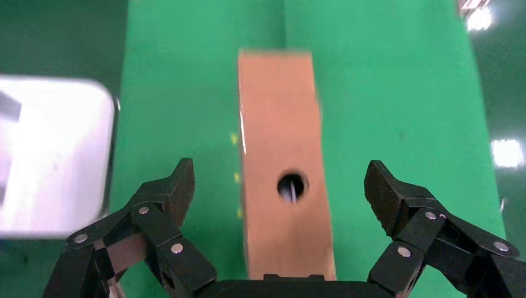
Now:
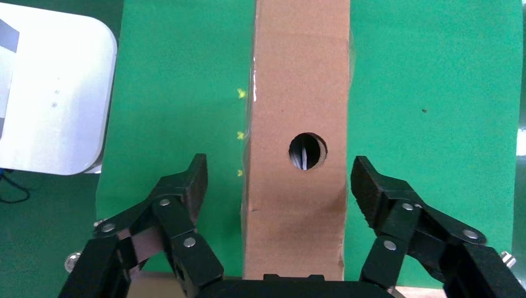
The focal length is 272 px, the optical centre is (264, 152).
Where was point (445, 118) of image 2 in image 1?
[422, 141]
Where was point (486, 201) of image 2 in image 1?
[472, 214]
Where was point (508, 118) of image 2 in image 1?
[479, 135]
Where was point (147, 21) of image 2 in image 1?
[144, 81]
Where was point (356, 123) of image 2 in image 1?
[342, 153]
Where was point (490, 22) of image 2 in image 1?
[446, 54]
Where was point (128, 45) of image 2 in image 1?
[128, 103]
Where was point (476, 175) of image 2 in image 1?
[459, 190]
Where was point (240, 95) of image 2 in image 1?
[233, 142]
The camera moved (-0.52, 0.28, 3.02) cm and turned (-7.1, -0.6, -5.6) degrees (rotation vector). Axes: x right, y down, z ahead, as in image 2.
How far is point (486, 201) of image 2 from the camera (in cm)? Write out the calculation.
Same point in image 1: (472, 214)
Lens distortion: small
Corrected for the turn = (472, 214) rotated by (7.1, 0.6, 5.6) degrees = (466, 199)
Parallax in x = 466 − 486 = -20 px
Pixels from centre = 466 − 264 = 202 px
Depth = (focal length × move right − pixels from centre × move ahead) ÷ parallax = (272 × (-0.52) − 202 × 3.02) ÷ (-20) = (-141.44 − 610.04) ÷ (-20) = -751.48 ÷ (-20) = 37.6 cm
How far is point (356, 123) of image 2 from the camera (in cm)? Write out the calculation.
Same point in image 1: (342, 153)
Lens distortion: small
Corrected for the turn = (342, 153) rotated by (7.1, 0.6, 5.6) degrees = (347, 127)
Parallax in x = 347 − 356 = -9 px, too small to triangulate
Estimated depth ≈ 38.0 cm
